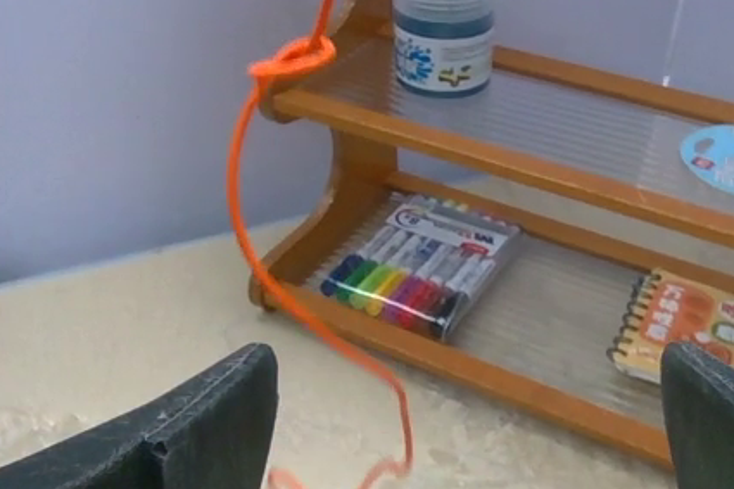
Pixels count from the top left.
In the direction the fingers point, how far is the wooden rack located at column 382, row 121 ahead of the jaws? Approx. 276 mm.
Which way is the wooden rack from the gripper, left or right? I'm going with left.
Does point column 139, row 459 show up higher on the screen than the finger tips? No.
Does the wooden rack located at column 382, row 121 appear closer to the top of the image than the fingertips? Yes.
